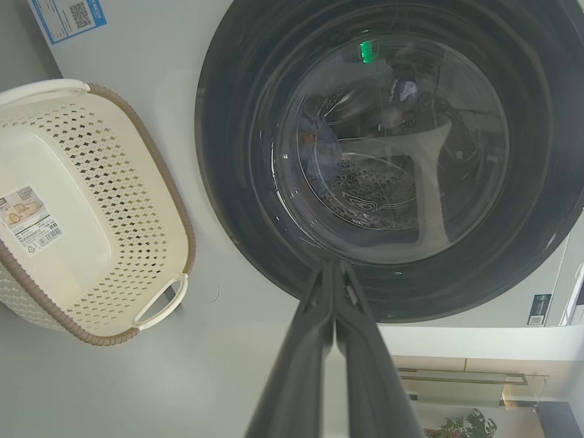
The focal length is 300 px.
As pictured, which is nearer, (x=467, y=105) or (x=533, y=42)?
(x=533, y=42)

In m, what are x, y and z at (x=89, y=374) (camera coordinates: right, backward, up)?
(-0.292, -0.453, -0.225)

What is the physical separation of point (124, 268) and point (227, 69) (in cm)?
33.2

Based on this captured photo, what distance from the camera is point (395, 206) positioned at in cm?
39.0

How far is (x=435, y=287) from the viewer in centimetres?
37.1

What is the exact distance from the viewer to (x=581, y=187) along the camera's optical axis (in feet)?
0.865

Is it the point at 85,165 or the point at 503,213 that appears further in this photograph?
the point at 85,165

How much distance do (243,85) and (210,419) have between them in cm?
71.9

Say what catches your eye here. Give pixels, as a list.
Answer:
- round black-rimmed glass door [229,151]

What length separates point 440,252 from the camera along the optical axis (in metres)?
0.371

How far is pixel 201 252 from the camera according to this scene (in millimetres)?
509

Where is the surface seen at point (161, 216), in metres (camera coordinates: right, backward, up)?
(-0.192, -0.466, 0.003)

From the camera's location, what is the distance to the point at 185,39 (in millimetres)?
333

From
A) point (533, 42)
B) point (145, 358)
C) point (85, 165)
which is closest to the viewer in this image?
point (533, 42)

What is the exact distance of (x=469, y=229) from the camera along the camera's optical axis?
1.158ft

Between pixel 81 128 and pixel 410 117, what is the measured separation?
411 mm

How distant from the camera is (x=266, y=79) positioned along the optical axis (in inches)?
12.51

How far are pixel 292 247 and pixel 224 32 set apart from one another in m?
0.263
